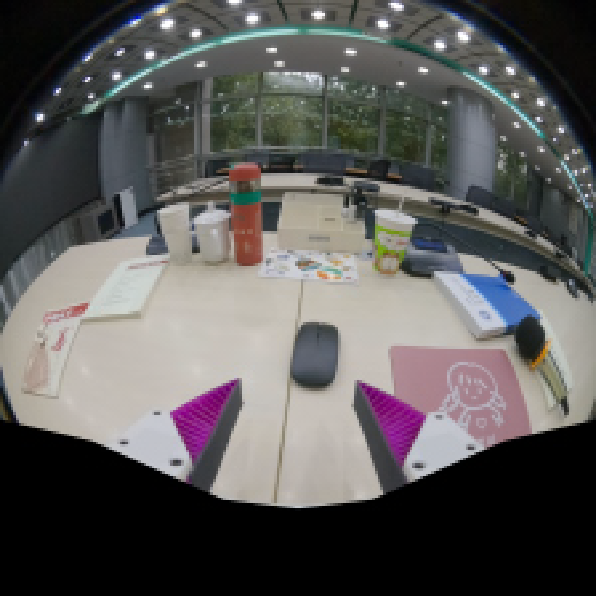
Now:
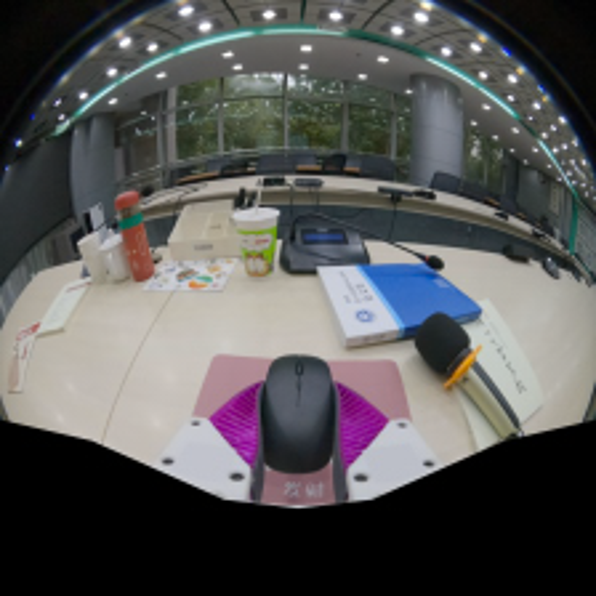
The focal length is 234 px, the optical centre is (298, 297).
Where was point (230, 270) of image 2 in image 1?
[354, 264]
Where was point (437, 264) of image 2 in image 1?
[510, 279]
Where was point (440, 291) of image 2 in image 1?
[516, 301]
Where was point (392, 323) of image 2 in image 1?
[501, 321]
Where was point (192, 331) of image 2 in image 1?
[352, 322]
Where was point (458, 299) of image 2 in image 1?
[527, 307]
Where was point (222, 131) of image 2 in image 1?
[260, 126]
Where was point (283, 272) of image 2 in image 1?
[403, 273]
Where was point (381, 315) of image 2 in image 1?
[493, 315]
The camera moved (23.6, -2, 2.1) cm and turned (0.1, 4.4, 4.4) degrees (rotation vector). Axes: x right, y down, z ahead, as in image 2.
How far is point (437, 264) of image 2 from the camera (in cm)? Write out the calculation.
Match in image 1: (510, 279)
Lens distortion: too large to triangulate
Depth by eye ≈ 44.8 cm
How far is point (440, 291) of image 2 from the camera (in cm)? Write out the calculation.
Match in image 1: (516, 301)
Lens distortion: too large to triangulate
Depth by eye ≈ 40.3 cm
